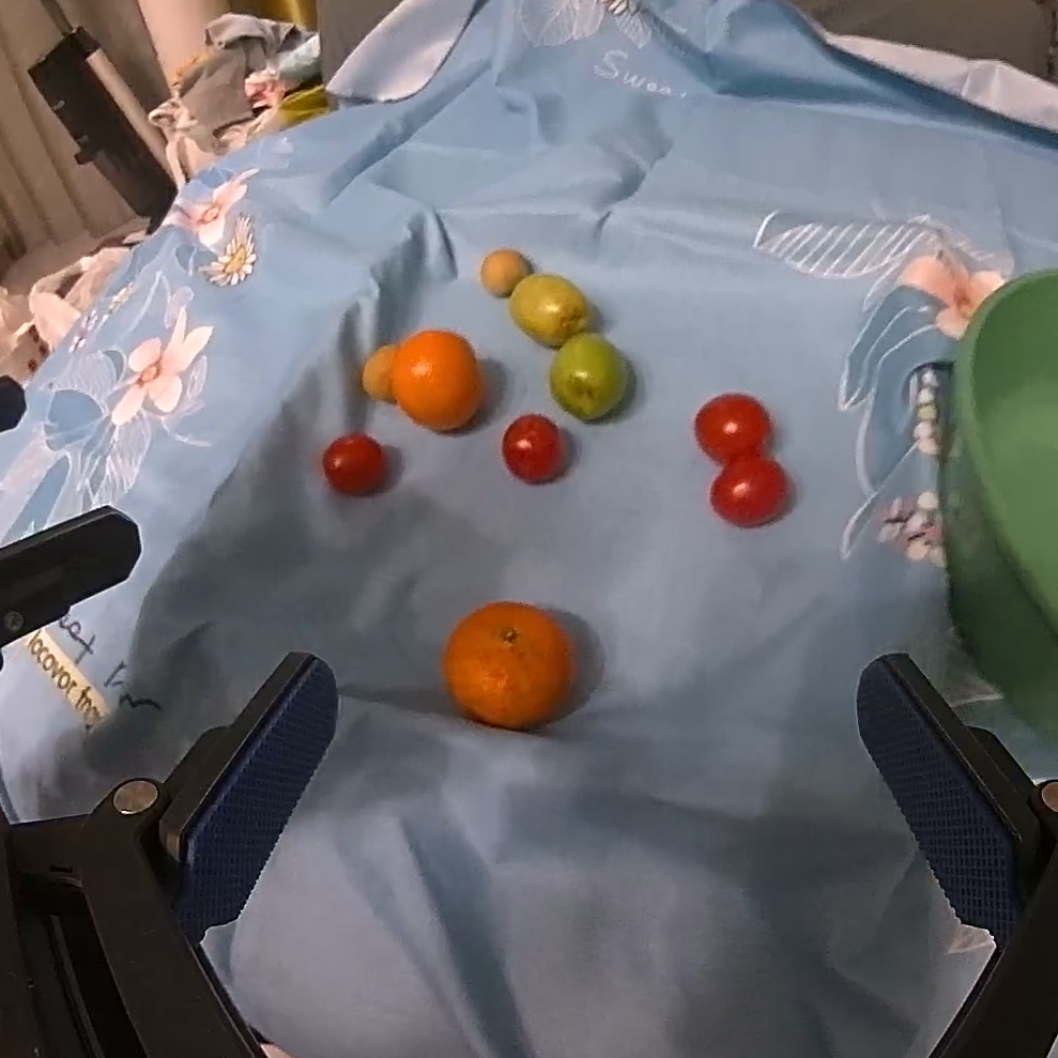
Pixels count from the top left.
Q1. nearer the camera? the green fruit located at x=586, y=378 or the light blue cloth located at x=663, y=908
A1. The light blue cloth

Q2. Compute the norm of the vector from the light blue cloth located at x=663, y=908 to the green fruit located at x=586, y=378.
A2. 20.2cm

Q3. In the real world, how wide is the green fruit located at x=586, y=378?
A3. 3.4cm

